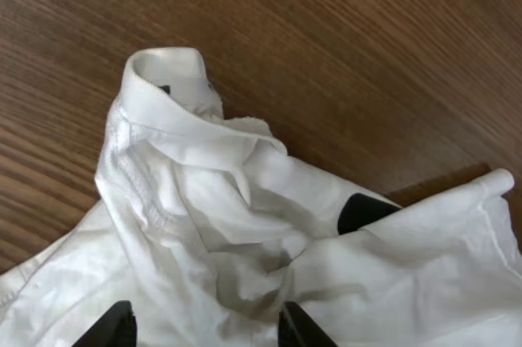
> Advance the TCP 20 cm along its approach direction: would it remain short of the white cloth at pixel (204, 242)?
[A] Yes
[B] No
[B]
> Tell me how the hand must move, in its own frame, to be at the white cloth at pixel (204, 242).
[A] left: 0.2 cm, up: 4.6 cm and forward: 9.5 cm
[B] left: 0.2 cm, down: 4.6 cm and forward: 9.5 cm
[B]
